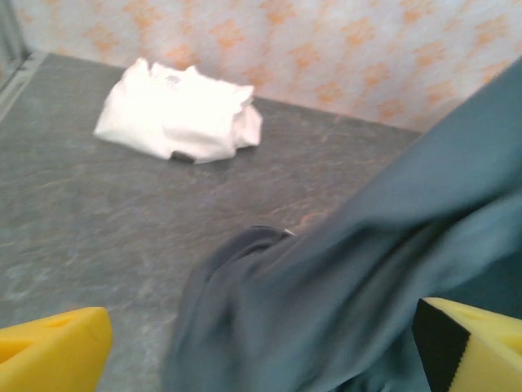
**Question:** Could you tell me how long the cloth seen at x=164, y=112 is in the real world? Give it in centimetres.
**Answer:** 24.2 centimetres

